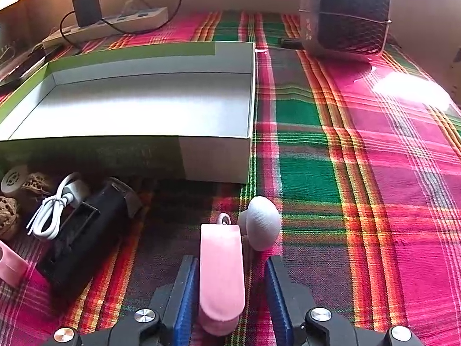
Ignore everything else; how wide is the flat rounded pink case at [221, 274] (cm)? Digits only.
1.8
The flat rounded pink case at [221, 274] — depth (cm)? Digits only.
10.7
